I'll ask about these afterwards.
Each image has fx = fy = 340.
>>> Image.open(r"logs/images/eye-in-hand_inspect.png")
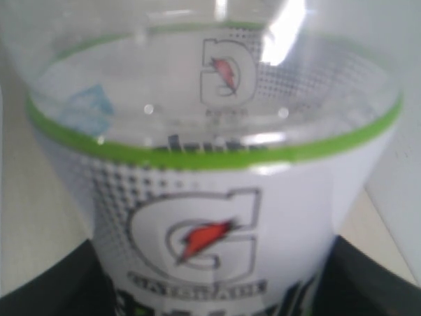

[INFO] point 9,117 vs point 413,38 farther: point 413,38
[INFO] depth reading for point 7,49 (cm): 20.0
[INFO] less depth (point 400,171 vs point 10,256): point 10,256
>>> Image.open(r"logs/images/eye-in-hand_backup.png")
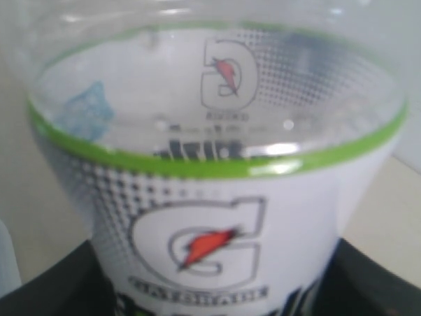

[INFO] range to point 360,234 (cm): 23.1
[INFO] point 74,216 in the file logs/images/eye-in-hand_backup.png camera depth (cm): 21.6
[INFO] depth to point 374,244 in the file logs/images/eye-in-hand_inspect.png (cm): 28.2
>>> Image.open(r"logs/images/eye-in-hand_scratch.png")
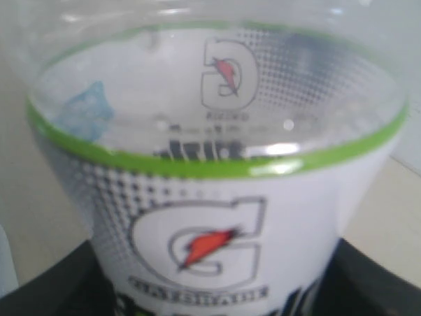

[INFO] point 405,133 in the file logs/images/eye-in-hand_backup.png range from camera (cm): 26.0
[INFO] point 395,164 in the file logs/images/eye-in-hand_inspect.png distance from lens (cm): 26.8
